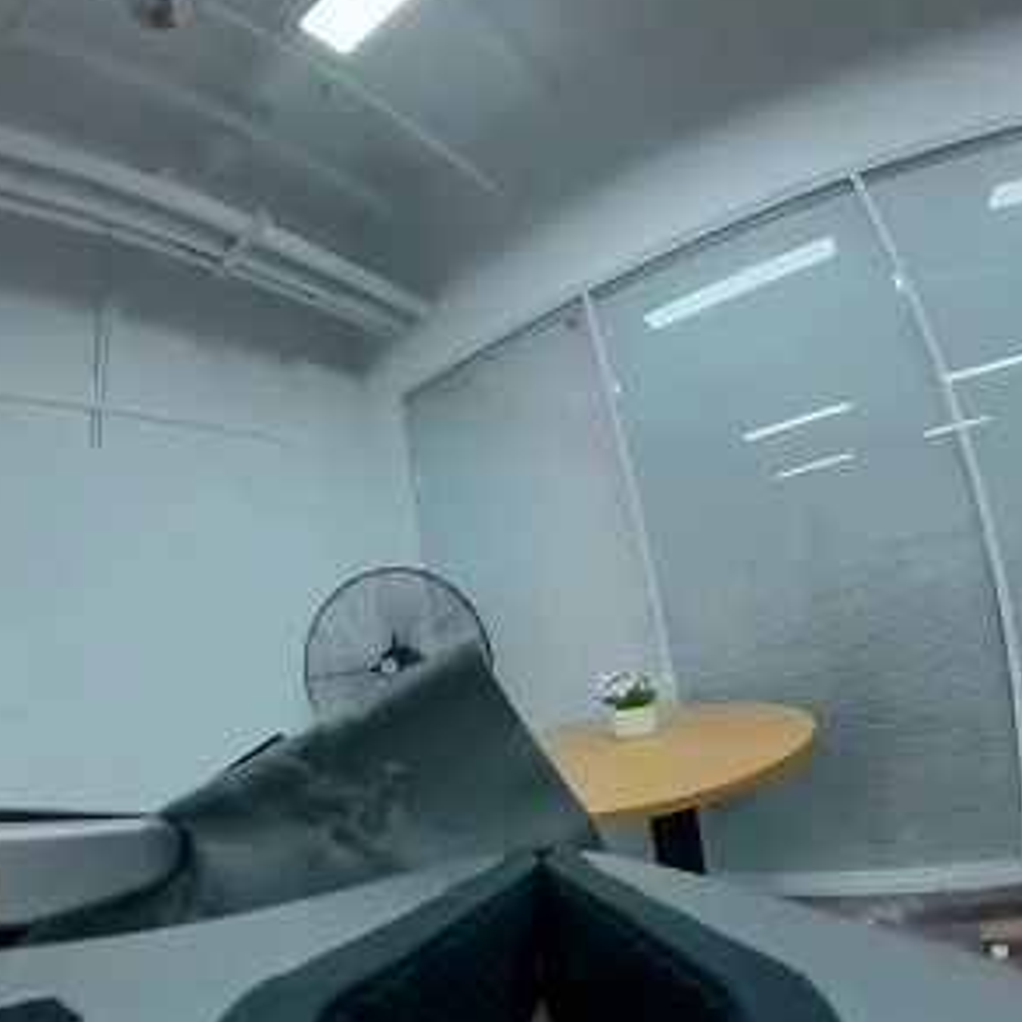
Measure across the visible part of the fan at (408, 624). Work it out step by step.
Actual size ≈ 72.6 cm
Edge pixels: (307, 657), (467, 605)
Size in the image = sqrt((467 - 307)^2 + (657 - 605)^2) = 168 px
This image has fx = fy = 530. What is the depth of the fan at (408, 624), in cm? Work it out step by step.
Distance from the camera = focal length * actual size / size in the image = 530 * 72.6 / 168 = 229.0 cm
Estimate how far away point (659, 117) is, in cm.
176.7
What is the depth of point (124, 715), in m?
1.493
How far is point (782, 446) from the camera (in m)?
1.609
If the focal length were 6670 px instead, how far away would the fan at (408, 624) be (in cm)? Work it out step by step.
Distance from the camera = focal length * actual size / size in the image = 6670 * 72.6 / 168 = 2882.4 cm
